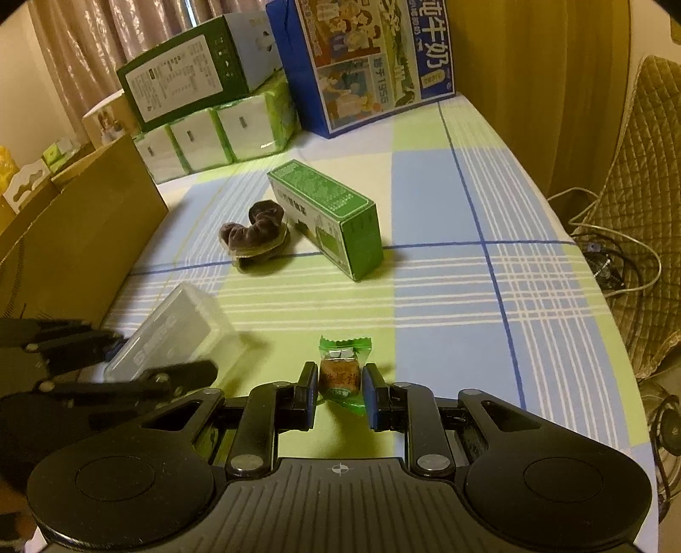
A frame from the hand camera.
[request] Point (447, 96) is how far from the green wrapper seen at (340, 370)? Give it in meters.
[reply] ~0.550m
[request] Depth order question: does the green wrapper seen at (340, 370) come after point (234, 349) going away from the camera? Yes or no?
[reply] no
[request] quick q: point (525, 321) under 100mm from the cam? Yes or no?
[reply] no
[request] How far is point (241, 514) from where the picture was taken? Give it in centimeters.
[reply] ~4.2cm
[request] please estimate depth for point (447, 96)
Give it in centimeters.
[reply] ~47.4cm
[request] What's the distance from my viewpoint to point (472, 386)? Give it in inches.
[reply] ~6.7in
